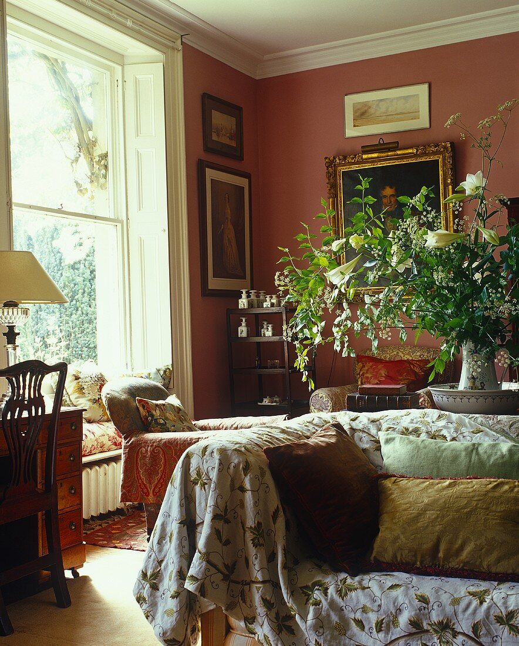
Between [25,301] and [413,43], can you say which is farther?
[413,43]

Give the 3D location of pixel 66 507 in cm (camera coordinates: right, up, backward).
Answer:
(-97, -93, -349)

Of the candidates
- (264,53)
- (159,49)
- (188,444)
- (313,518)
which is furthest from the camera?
(264,53)

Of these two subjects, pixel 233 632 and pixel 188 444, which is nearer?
pixel 233 632

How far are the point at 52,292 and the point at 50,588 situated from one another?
1.43 m

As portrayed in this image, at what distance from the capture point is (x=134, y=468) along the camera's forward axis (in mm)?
3646

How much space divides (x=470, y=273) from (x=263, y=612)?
4.29 ft

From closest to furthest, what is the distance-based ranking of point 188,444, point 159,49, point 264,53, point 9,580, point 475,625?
1. point 475,625
2. point 9,580
3. point 188,444
4. point 159,49
5. point 264,53

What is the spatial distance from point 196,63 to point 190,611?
462 cm

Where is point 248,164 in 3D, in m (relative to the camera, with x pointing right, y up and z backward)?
(-0.10, 1.44, -6.28)

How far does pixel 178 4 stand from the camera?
200 inches

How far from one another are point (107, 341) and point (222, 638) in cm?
332

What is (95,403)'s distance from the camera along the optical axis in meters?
4.53

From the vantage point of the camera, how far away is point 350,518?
7.06 ft

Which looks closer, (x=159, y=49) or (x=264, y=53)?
(x=159, y=49)

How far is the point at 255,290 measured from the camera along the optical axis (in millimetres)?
6043

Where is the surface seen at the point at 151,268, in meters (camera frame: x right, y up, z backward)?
(-0.82, 0.42, -5.30)

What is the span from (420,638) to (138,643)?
4.38ft

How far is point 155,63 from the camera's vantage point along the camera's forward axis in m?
5.24

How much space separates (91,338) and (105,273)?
0.51 m

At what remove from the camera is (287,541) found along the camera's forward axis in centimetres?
219

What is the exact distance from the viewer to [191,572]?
79.9 inches

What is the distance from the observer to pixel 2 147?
393cm
